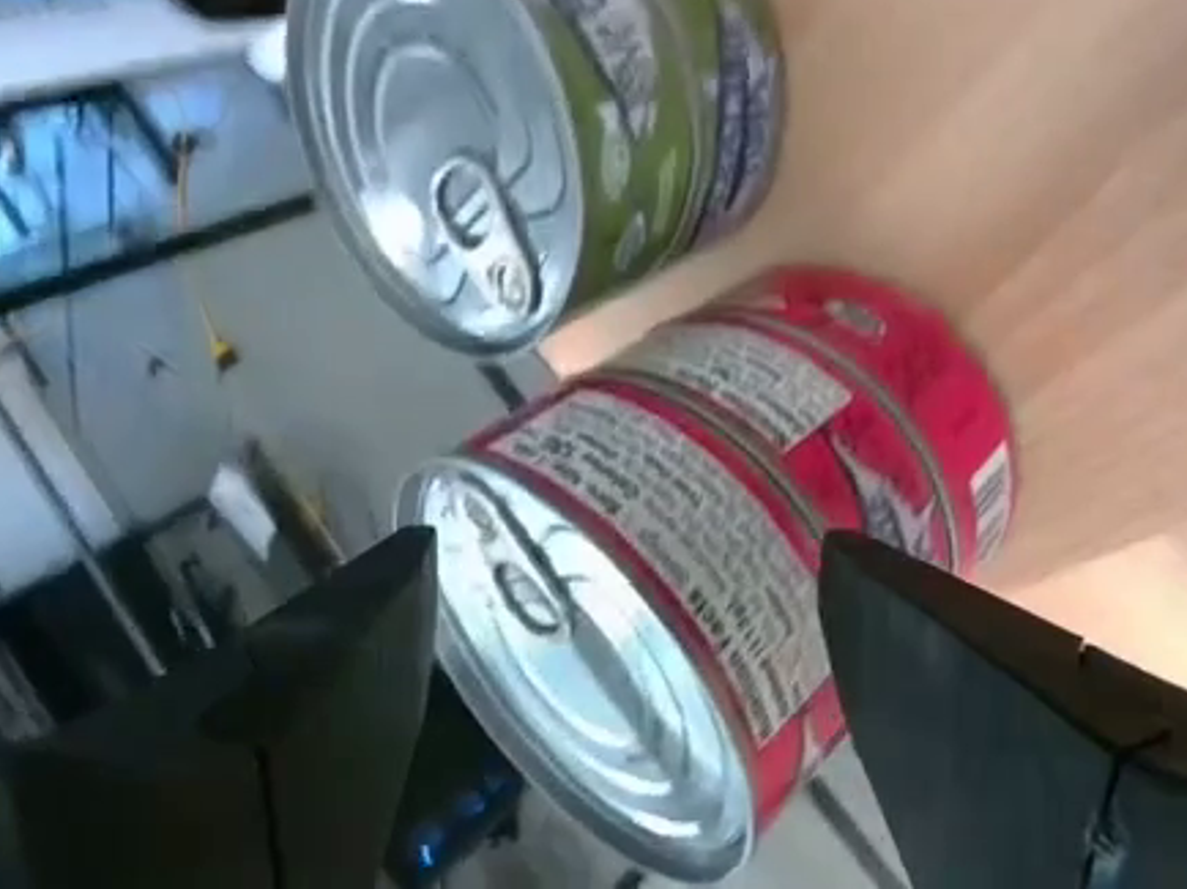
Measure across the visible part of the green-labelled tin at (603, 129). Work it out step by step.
Actual span ≈ 10.3 cm
Edges: (299, 129), (783, 129)
Span in pixels = 783 - 299 = 484 px
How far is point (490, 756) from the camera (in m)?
2.458
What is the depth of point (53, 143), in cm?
318.3
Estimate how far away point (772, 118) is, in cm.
17.9
